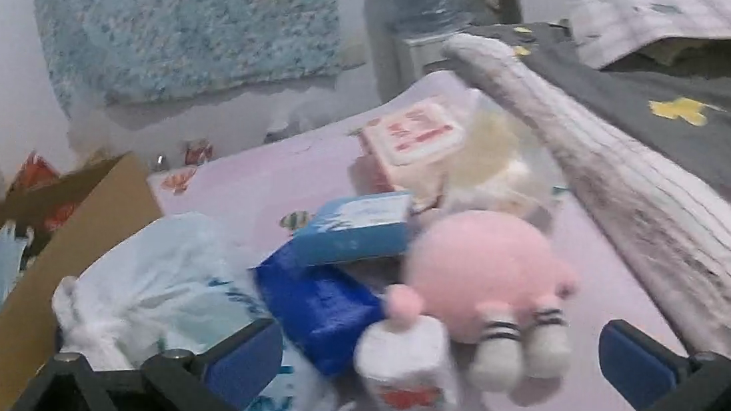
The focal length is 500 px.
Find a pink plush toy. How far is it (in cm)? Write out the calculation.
Position in the image: (485, 272)
Edges: (417, 238), (569, 357)
Apparent span = √((569 - 417)² + (357 - 238)²) = 193 px
Physical span ≈ 11.1 cm
Distance from the camera = focal length · physical span / apparent span = 500 · 11.1 / 193 = 28.8 cm
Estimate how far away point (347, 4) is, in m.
1.828
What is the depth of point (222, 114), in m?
1.886
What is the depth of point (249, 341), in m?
0.106
